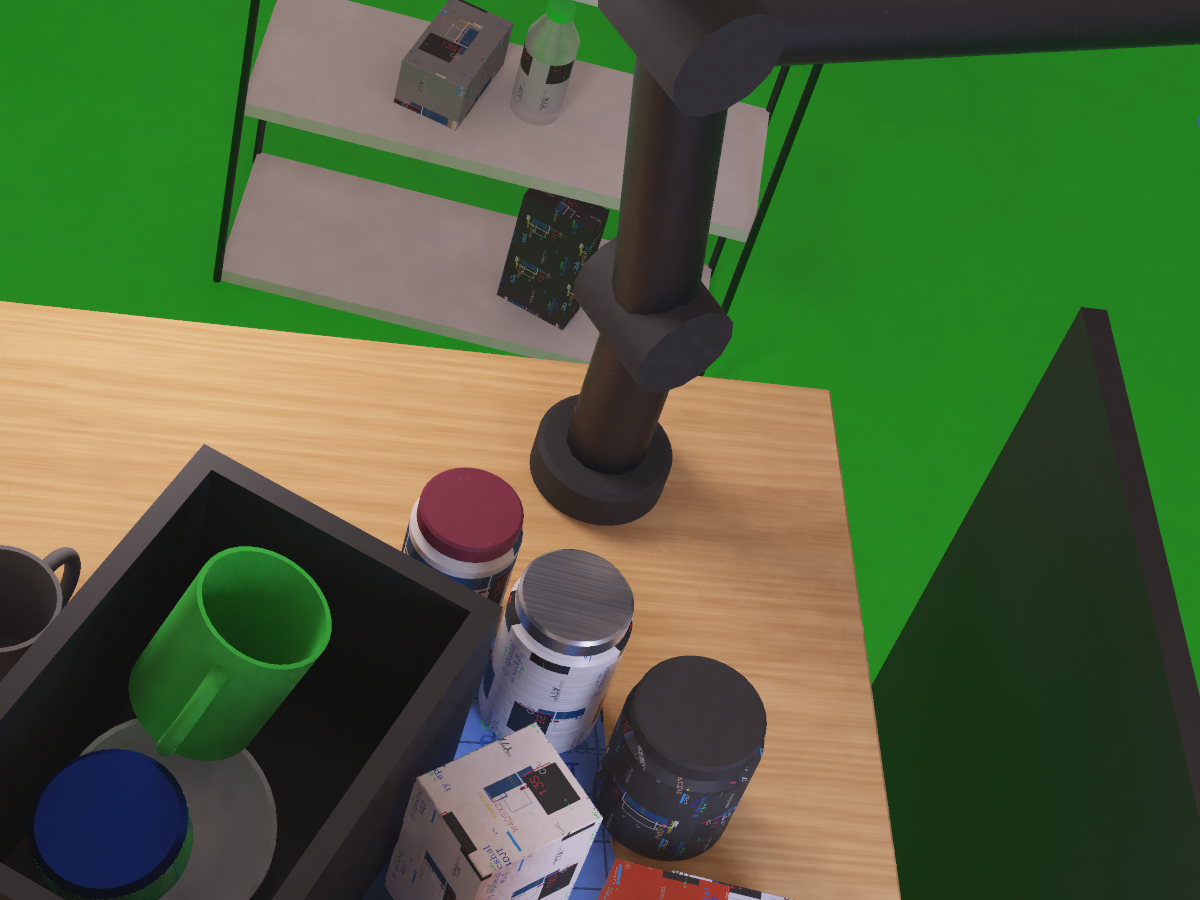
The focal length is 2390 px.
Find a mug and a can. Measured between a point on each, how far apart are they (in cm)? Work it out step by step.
Mug: pixel (214, 679), depth ≈ 127.0 cm
Can: pixel (111, 828), depth ≈ 127.3 cm
Gap across the image ≈ 9.7 cm
Depth gap = 127.3 − 127.0 = 0.3 cm
Straight-line distance = √(gap across the image² + depth gap²) = √(9.7² + 0.3²) = 9.7 cm
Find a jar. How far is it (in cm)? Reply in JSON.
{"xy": [557, 647], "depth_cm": 141.7}
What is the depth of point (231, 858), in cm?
136.3
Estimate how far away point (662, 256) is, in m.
1.44
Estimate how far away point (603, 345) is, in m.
1.54
